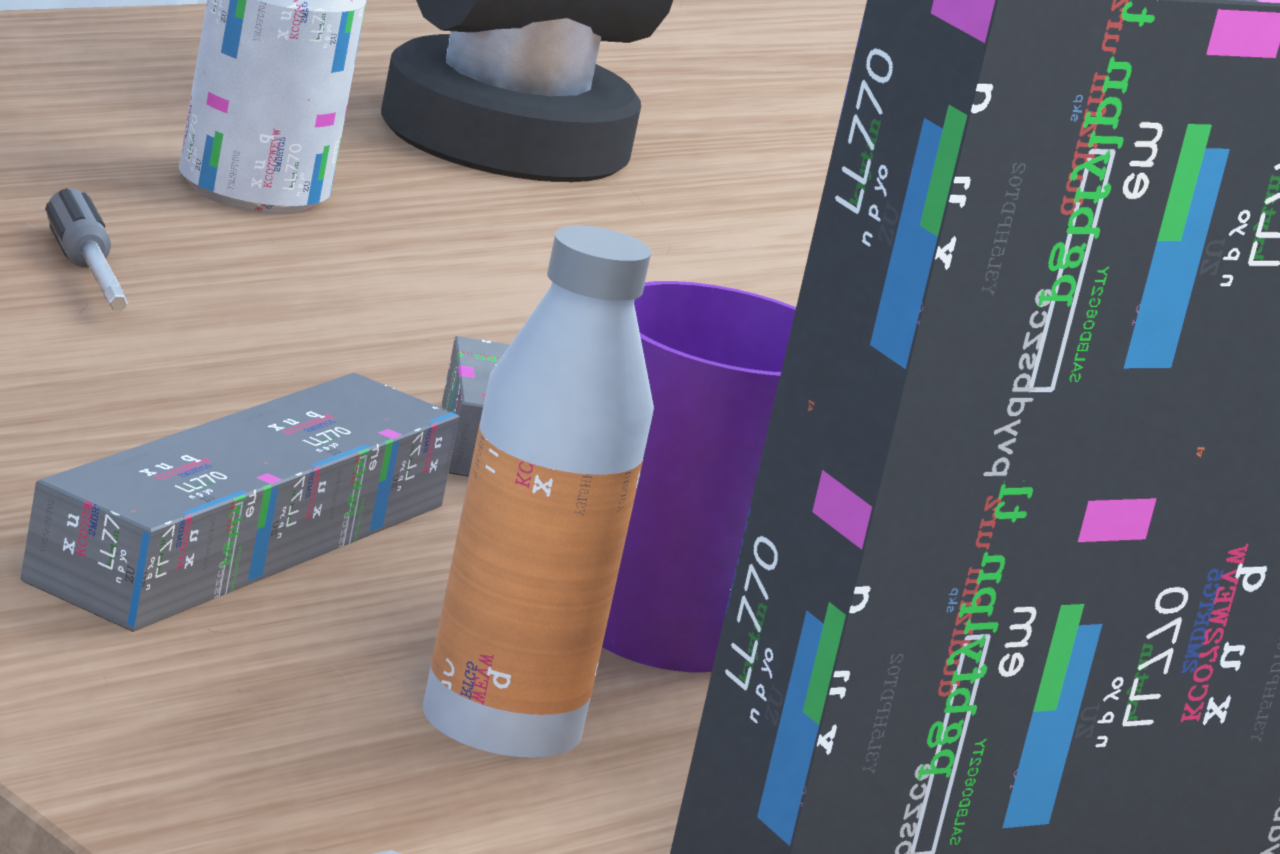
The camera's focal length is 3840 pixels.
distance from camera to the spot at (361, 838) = 1.13 meters
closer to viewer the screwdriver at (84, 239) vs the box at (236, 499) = the box
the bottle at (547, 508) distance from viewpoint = 1.17 meters
